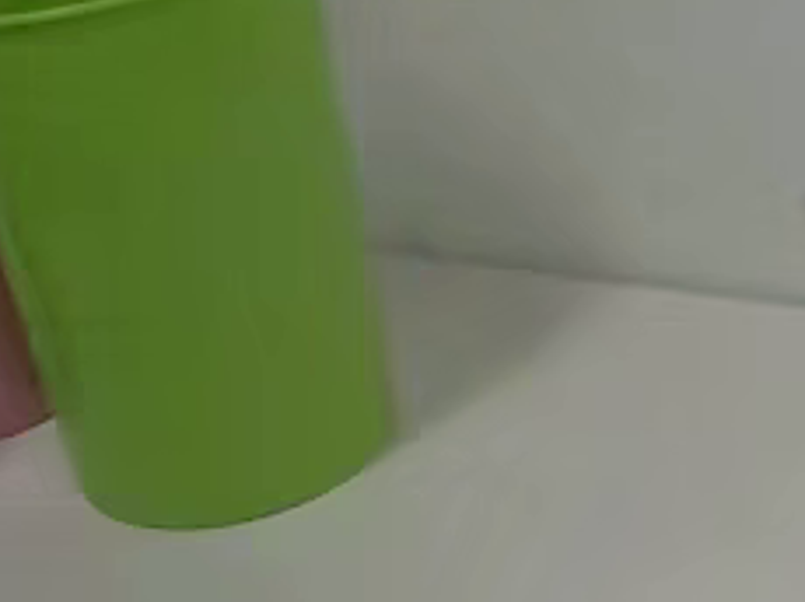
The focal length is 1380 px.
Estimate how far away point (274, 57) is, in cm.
49.5
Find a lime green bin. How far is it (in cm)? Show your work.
Location: (162, 166)
Endpoints: (6, 263), (355, 186)
Span in the image = √((355 - 6)² + (263 - 186)²) = 357 px
True span ≈ 13.9 cm
Depth = focal length · true span / span in the image = 1380 · 13.9 / 357 = 53.7 cm
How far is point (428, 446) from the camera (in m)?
0.58
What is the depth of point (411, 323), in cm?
68.4
